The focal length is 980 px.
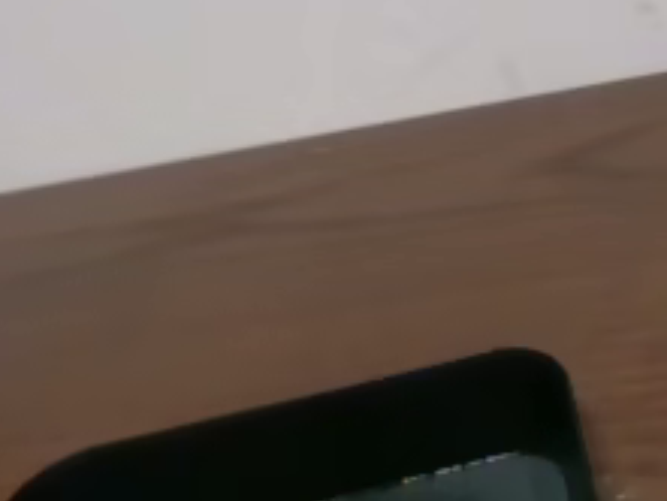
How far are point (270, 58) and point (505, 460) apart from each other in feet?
1.160

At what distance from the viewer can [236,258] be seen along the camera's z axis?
0.542m

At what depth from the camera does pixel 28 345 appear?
20.91 inches

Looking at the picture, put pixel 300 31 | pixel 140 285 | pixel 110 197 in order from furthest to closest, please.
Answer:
1. pixel 110 197
2. pixel 300 31
3. pixel 140 285

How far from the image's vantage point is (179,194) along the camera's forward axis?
2.075ft

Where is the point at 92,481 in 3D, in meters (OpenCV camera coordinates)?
(-0.077, 0.077, 0.356)

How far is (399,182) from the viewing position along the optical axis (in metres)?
0.557

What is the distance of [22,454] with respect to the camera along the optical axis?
0.449m

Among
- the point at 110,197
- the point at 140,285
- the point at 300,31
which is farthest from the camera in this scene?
the point at 110,197

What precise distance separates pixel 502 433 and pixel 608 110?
0.928 feet

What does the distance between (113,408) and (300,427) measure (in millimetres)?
138

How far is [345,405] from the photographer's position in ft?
1.113

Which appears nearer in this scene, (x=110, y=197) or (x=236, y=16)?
(x=236, y=16)

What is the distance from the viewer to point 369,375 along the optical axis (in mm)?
415

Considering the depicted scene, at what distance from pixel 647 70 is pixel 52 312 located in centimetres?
35.9

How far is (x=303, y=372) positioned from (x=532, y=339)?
100 mm

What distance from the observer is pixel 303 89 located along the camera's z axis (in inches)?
24.78

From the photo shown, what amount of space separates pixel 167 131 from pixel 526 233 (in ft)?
0.920

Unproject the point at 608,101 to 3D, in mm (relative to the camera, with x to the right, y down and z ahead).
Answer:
(163, -90, 569)

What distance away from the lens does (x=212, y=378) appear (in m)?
0.451

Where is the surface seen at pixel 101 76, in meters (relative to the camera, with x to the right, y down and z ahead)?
(-0.136, -0.106, 0.651)
